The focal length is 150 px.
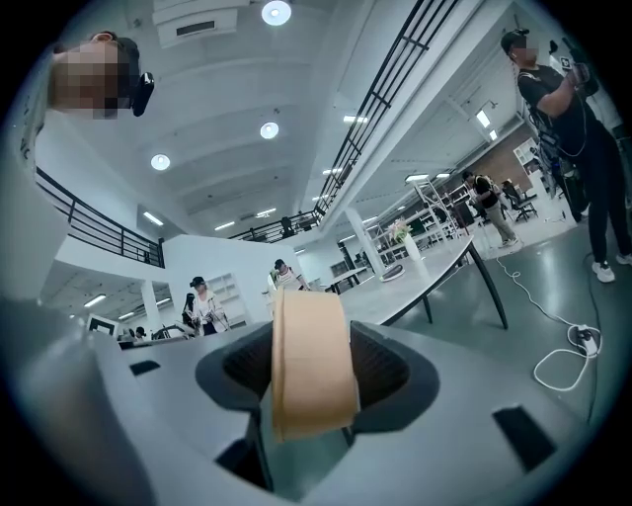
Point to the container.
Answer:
(310, 361)

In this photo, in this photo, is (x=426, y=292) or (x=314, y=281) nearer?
(x=426, y=292)

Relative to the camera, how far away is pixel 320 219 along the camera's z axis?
6.528 meters

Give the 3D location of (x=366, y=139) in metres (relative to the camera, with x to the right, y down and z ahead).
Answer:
(1.205, -2.555, 2.903)

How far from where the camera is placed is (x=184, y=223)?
550.9 cm

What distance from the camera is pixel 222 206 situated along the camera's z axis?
6.584 m

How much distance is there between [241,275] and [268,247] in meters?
1.079

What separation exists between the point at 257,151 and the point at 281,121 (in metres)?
1.499

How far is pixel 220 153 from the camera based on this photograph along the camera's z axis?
429.8cm

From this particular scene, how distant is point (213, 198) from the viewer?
590.3 cm

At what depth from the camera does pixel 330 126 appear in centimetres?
459.4

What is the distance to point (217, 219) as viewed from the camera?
23.700ft

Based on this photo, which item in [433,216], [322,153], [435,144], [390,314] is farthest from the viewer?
[322,153]

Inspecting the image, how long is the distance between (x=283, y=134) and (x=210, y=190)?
3.842 metres

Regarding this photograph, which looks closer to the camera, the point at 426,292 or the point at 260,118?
the point at 426,292

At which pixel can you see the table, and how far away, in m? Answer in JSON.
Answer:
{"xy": [424, 288], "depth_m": 0.447}

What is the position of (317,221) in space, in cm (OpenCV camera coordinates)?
(11.3, -124.4, 655.2)

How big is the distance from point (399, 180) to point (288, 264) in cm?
412.6

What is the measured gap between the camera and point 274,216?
9.161 meters
